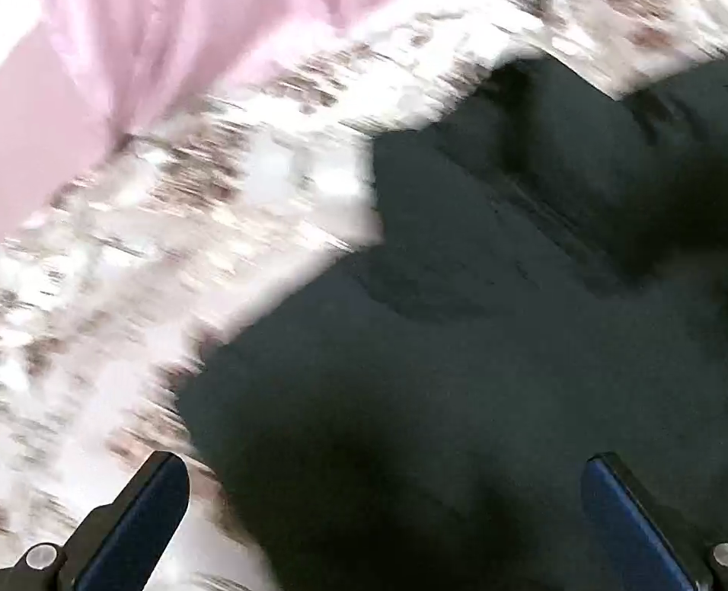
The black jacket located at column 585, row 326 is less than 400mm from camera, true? Yes
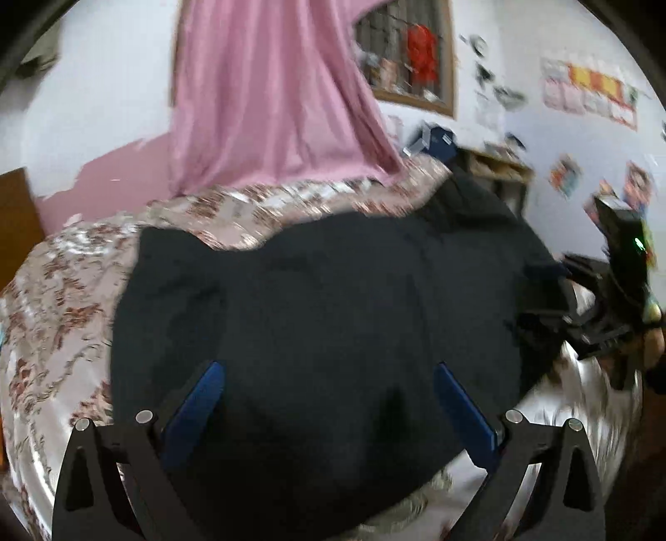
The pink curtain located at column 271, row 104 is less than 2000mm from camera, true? Yes
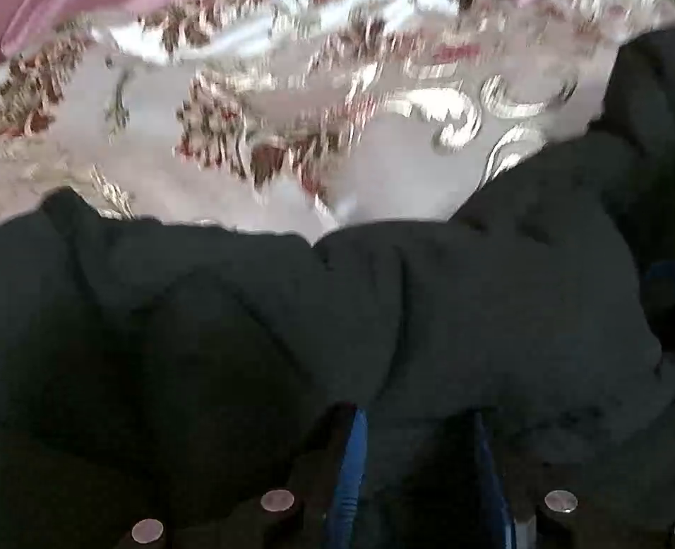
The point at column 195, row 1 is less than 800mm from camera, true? Yes
